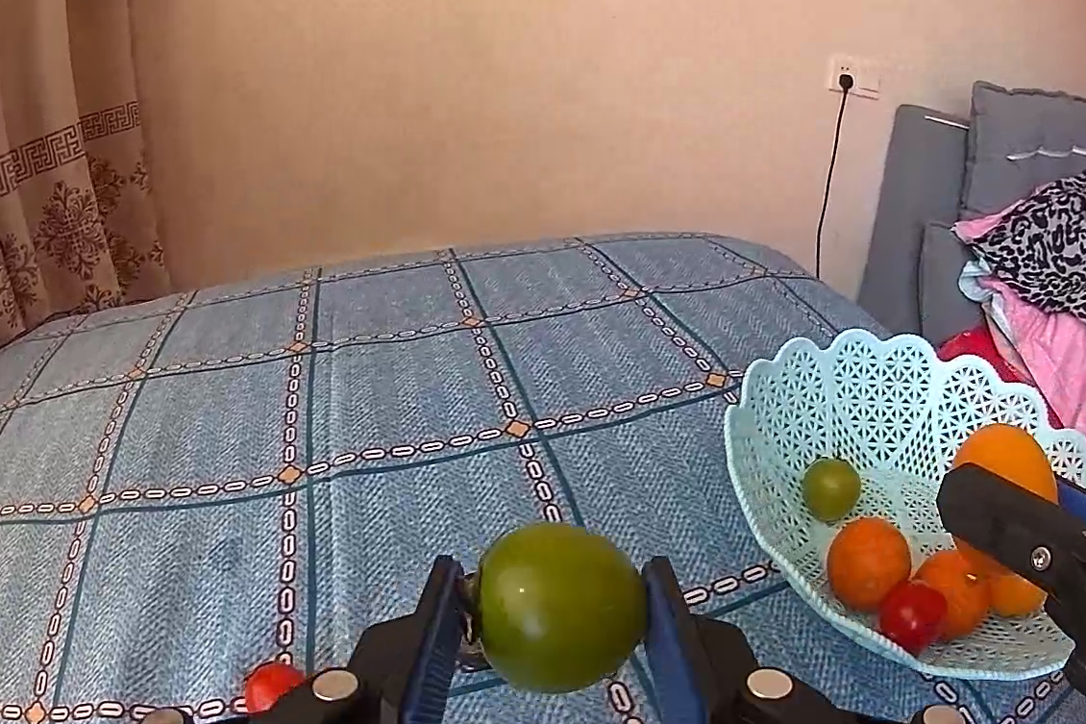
1. Always grabbing the rightmost remaining item in view, which of the small red tomato at pixel column 268, row 679 or the green fruit at pixel column 562, row 601 gets picked second?
a) the small red tomato b) the green fruit
a) the small red tomato
2. In the picture, if the green fruit at pixel column 562, row 601 slid a little to the left, would the sideways gap between the green fruit at pixel column 562, row 601 and the small red tomato at pixel column 268, row 679 widen?
a) yes b) no
b) no
3. Would a gripper nudging the basket at pixel column 882, row 406 straight to the image's closest side edge push it right or left?
a) right b) left
a) right
